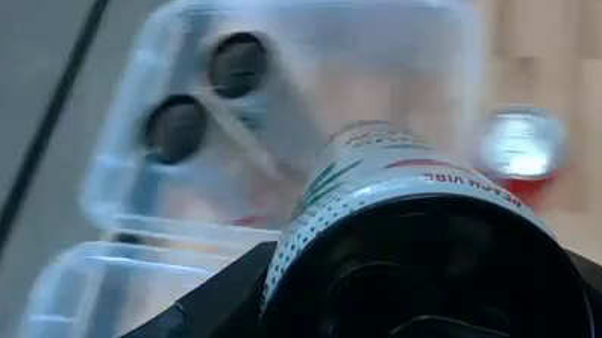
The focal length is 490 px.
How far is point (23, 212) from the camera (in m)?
1.556
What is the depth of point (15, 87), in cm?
176.7
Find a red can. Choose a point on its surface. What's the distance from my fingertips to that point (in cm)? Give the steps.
Where the fingertips would meet: pixel (413, 265), depth ≈ 11.0 cm
Red can: pixel (523, 143), depth ≈ 31.9 cm
Ahead = object depth − fingertip depth = 31.9 − 11.0 = 20.9 cm
Right of the fingertips ≈ 9.1 cm
Down from the fingertips ≈ -4.3 cm
Total distance = √(ahead² + right² + down²) = √(20.9² + 9.1² + (-4.3)²) = 23.2 cm
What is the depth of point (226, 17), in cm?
36.5
